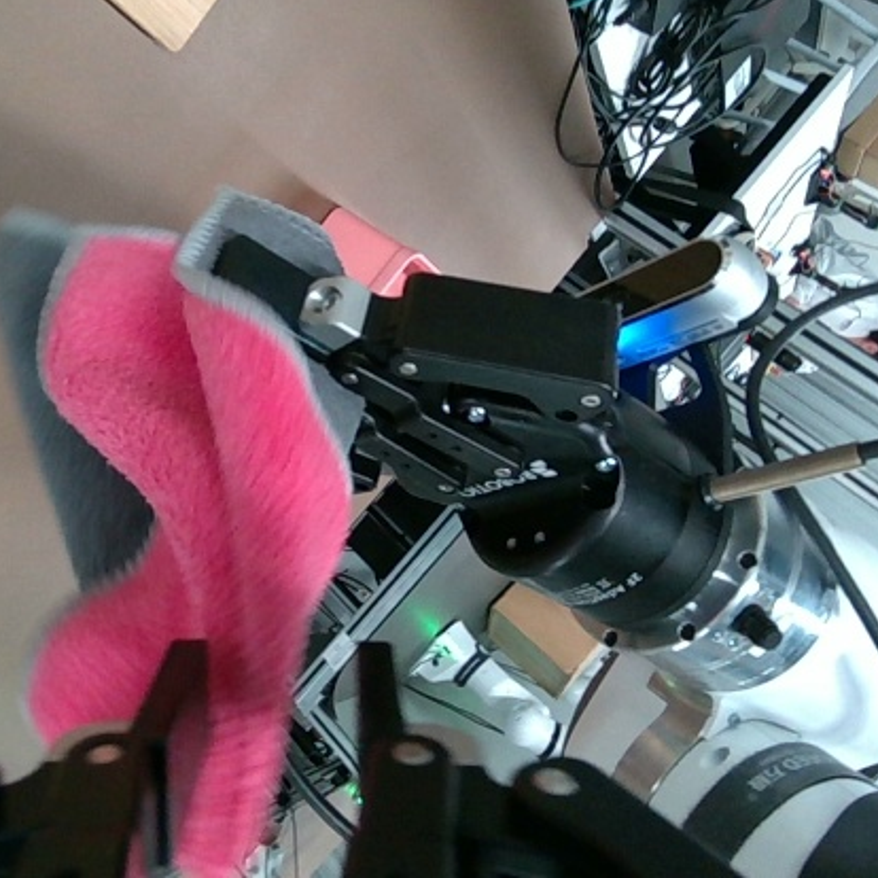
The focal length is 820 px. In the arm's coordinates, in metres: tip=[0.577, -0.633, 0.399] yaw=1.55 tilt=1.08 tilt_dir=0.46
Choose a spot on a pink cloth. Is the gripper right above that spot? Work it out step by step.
Pink cloth: at (177, 478)
Where the gripper would land: (209, 601)
Offset right in the image: about 0.011 m (measured parallel to the ground, though from here the point appears left of the landing spot)
Offset up in the image: about 0.009 m
Image right, in the arm's axes = (cos(yaw), sin(yaw)) = (cos(1.55), sin(1.55)) = (0.021, 1.000)
Image up, in the arm's axes = (-sin(yaw), cos(yaw)) = (-1.000, 0.021)
Move = offset right * image right + offset up * image up = 0.011 * (0.021, 1.000) + 0.009 * (-1.000, 0.021) = (-0.009, 0.011) m
Goal = tip + move = (0.577, -0.633) + (-0.009, 0.011) = (0.568, -0.622) m
Distance to move = sqrt((-0.009)^2 + 0.011^2) = 0.014 m
Lined up (within 0.02 m)? 0.014 < 0.02, so yes
